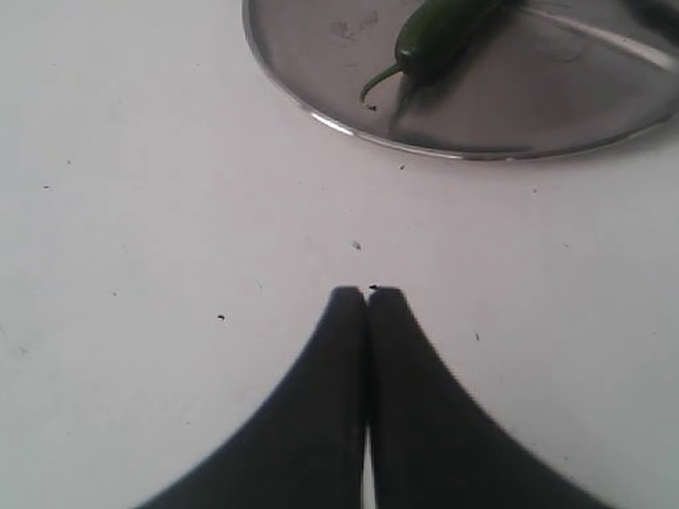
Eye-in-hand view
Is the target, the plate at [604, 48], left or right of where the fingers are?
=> right
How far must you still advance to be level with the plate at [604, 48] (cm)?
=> 23 centimetres
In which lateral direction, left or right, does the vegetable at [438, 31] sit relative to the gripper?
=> right
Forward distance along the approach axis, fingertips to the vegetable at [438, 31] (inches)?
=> 9 inches
